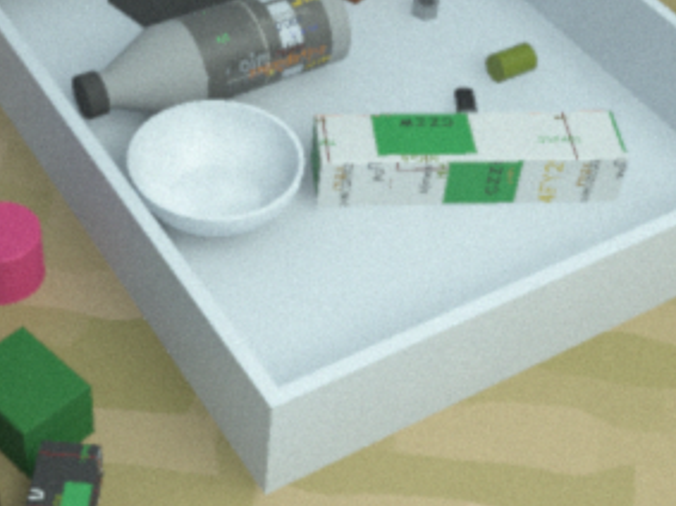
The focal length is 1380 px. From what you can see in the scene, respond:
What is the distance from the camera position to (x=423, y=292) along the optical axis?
828 millimetres

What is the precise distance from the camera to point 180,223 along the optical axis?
2.656 feet

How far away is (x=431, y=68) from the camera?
38.37 inches

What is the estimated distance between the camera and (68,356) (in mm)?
776

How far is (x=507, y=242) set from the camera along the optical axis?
0.862m

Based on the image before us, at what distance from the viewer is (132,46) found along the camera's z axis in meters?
0.882

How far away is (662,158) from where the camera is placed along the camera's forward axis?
928 mm

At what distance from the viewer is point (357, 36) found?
99.2 centimetres

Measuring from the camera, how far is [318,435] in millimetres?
714
